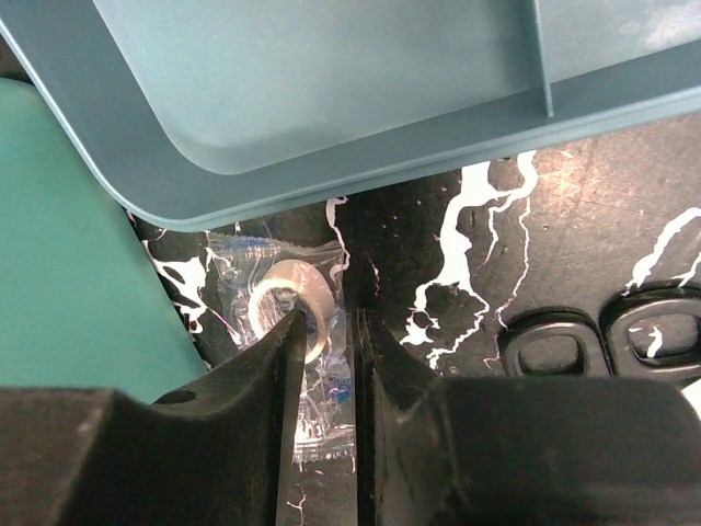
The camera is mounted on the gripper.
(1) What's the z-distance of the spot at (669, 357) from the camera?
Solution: 13.1 cm
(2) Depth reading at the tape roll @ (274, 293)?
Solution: 14.1 cm
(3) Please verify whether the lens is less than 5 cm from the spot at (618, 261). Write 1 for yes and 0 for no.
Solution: 0
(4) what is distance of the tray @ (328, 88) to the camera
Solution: 11.1 cm
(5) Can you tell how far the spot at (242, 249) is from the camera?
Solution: 14.4 cm
